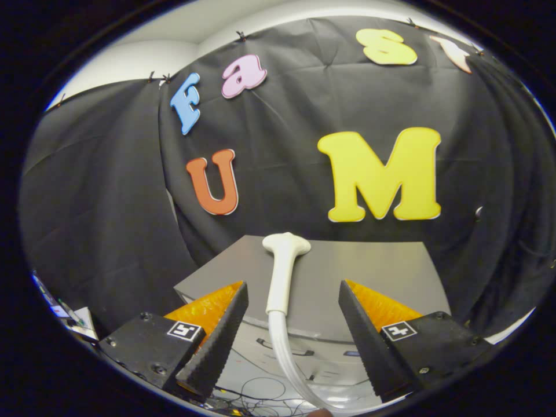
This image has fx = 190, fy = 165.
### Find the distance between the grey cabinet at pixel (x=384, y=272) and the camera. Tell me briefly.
Maybe 27.9 centimetres.

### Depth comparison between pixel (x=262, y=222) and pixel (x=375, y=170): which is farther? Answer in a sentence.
Pixel (x=262, y=222) is the farther one.

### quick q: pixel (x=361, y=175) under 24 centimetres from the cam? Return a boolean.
False

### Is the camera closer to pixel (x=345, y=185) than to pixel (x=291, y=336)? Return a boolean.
False

